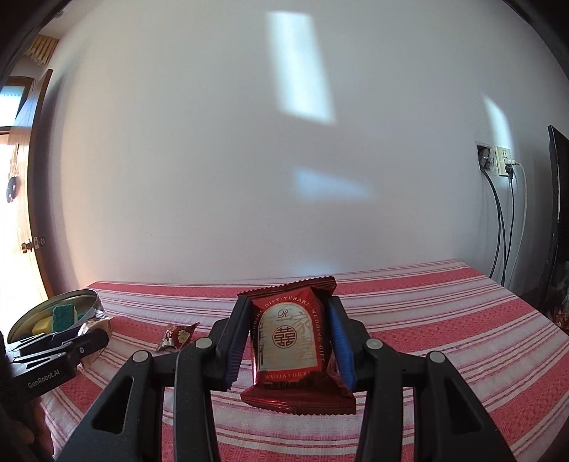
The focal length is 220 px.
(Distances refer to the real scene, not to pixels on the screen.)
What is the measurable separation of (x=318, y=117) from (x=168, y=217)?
0.432 m

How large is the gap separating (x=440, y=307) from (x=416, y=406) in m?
0.295

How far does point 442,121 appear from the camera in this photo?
1.240ft

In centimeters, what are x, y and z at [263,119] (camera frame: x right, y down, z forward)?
(-5.3, -27.6, 42.2)

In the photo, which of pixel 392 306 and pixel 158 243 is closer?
pixel 392 306

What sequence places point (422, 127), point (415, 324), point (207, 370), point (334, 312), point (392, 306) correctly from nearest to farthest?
point (207, 370) < point (334, 312) < point (415, 324) < point (392, 306) < point (422, 127)

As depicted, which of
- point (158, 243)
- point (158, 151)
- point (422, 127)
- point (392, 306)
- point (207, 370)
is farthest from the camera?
point (158, 243)

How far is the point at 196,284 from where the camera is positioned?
1.659 feet

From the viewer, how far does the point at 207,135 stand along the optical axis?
43.9 cm

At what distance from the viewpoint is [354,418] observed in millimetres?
140

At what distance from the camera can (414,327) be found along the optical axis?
9.73 inches

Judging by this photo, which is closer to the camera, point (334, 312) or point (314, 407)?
point (314, 407)

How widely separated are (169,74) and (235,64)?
7.97 inches

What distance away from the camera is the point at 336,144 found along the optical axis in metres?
0.423

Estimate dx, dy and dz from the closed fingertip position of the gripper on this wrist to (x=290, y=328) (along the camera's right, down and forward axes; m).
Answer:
(0.000, 0.003, -0.031)

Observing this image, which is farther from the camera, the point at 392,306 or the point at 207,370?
the point at 392,306

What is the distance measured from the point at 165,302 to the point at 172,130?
1.359ft

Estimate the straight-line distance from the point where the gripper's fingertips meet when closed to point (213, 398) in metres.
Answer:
0.151

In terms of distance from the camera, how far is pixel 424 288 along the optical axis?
13.61 inches

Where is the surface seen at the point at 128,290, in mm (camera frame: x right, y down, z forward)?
(-445, 125, 486)

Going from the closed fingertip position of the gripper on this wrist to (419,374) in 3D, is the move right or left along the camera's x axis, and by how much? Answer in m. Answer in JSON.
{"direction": "right", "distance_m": 0.048}

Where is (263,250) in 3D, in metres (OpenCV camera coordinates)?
(-0.055, 0.010, 0.494)

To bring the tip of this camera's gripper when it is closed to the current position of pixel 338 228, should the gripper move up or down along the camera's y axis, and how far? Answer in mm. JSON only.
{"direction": "up", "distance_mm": 74}

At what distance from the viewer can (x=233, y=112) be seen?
42.1 cm

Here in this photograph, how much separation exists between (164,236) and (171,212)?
0.072 meters

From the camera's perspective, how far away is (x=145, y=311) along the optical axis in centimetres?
36.9

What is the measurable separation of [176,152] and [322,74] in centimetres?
39.5
